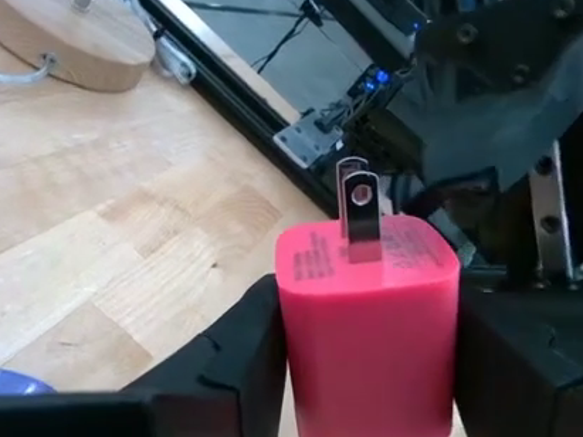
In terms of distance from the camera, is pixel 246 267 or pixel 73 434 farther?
pixel 246 267

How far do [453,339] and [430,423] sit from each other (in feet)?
0.056

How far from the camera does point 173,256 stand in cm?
31.9

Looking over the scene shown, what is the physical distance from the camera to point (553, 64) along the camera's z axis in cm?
10.8

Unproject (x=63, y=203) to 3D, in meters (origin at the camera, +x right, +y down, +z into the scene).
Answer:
(-0.140, -0.009, 0.290)

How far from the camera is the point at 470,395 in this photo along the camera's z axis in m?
0.087

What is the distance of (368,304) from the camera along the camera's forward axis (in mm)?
78

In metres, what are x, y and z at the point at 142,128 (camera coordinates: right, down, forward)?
(-0.125, -0.076, 0.393)

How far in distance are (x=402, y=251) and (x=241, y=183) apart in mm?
358

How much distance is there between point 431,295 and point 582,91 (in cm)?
7.0

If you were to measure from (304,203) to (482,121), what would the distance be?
396mm

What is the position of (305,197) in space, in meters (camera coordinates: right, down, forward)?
(0.016, -0.022, 0.497)

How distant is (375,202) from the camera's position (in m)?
0.086

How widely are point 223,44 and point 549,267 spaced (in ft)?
1.873

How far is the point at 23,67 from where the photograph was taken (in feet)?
1.146

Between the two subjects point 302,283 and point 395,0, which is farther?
point 395,0

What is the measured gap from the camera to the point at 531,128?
0.313 feet

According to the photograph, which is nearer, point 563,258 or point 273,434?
point 273,434

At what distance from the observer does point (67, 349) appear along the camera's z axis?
0.232 meters

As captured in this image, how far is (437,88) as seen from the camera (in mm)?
125

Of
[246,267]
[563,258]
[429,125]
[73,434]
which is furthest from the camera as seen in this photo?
[246,267]

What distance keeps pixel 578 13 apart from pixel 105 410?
4.99 inches

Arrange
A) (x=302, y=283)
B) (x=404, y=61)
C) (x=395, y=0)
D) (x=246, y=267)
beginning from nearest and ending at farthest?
1. (x=302, y=283)
2. (x=246, y=267)
3. (x=404, y=61)
4. (x=395, y=0)
